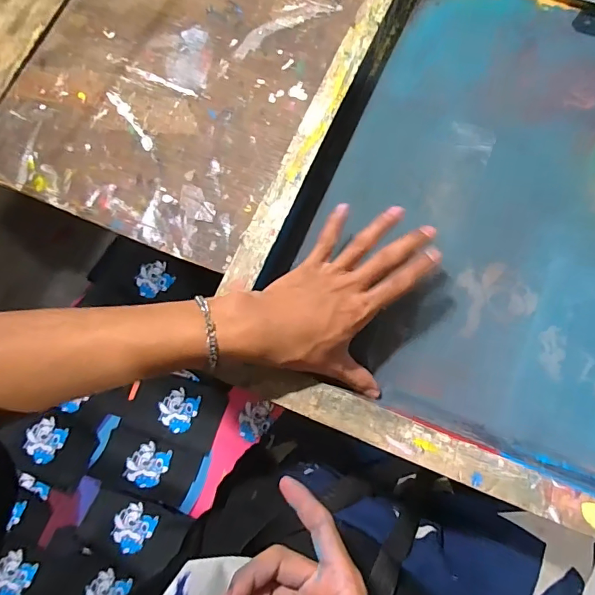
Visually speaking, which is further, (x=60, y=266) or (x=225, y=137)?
(x=60, y=266)

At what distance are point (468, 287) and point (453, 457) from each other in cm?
15.4

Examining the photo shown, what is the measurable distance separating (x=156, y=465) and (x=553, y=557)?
86.1 cm

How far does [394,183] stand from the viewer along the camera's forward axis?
43.1 centimetres

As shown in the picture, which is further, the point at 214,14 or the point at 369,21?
the point at 214,14

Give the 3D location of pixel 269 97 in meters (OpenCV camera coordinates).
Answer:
(-0.027, -0.225, 0.479)

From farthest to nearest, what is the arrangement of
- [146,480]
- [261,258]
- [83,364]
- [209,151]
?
1. [146,480]
2. [209,151]
3. [261,258]
4. [83,364]

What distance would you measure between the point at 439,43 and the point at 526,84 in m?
0.11

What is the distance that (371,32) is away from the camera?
1.404 feet

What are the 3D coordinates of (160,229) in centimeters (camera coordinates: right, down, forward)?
(-13.5, -7.3, 46.5)

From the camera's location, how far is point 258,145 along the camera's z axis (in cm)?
46.7

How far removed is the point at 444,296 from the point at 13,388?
1.082ft

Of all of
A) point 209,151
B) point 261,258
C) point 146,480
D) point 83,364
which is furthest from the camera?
point 146,480

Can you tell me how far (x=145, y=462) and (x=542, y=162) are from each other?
99.9cm

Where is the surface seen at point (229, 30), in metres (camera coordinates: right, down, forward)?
(-0.076, -0.315, 0.506)

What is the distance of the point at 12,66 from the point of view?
54.3cm

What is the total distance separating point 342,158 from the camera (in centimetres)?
44.3

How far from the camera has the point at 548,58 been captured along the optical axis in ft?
1.41

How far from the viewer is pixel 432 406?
1.261ft

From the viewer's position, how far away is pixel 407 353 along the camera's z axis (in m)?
0.40

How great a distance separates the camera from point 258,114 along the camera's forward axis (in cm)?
47.7

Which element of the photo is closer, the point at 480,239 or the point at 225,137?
the point at 480,239

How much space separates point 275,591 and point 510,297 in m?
0.31
